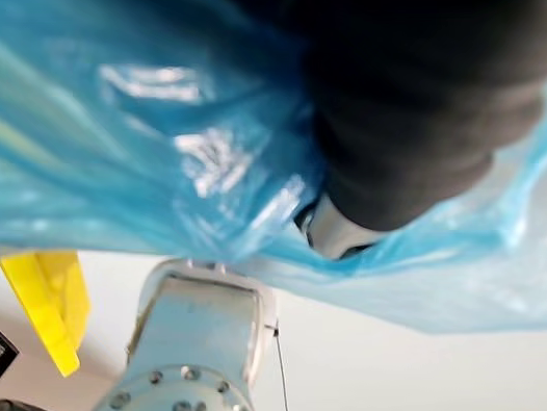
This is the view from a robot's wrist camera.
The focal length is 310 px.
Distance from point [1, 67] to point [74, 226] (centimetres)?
4.6
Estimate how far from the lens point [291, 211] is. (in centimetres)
9.0
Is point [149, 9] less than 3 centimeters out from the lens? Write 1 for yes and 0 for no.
0
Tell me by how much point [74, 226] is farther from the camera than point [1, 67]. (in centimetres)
2.8
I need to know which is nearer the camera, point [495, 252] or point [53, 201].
point [53, 201]
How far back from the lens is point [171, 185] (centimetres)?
8.6
